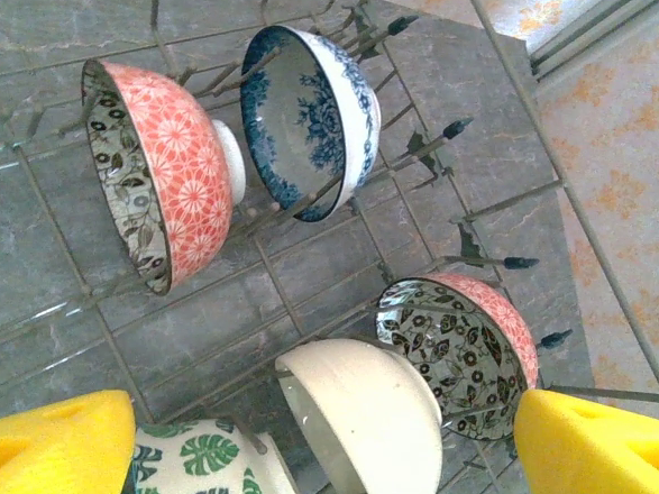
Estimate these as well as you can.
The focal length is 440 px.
The Euclidean distance from the blue floral bowl located at 310,120 to the cream bowl located at 371,431 measures 21.1 cm.
The pinkish-red bowl located at 175,172 lies at roughly 17.8 cm from the camera.
Of the blue floral bowl located at 310,120 and the point at 156,138, the lower depth value goes to the point at 156,138.
By my estimate, the green leaf bowl located at 213,469 is 19.1 cm from the camera.
The z-distance from the camera to the point at 561,276 is 48.5 cm.
The distance between the lens and the cream bowl located at 371,431 is 20.1 cm.
The range from the camera to the point at 34,363 is 26.6 cm.
